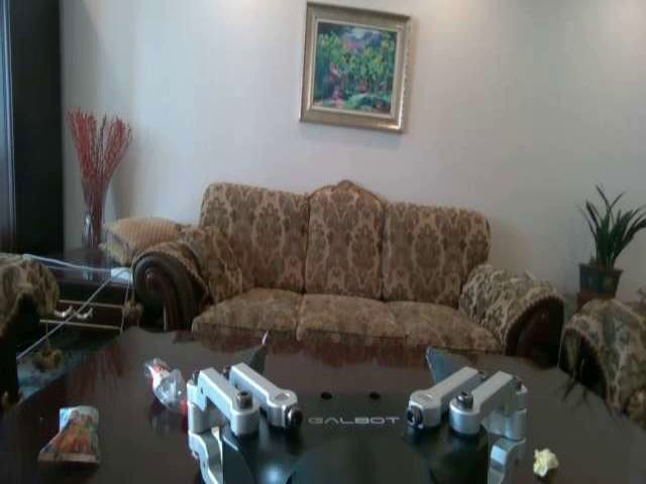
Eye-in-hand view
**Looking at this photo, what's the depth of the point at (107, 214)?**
I'd say 101.1 inches.

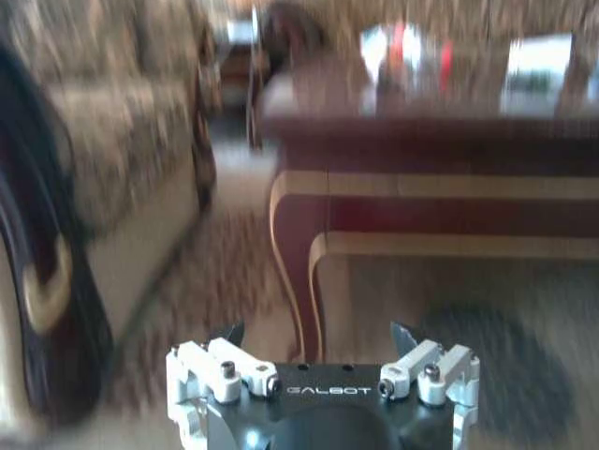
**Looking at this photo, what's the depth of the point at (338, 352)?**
I'd say 33.4 inches.

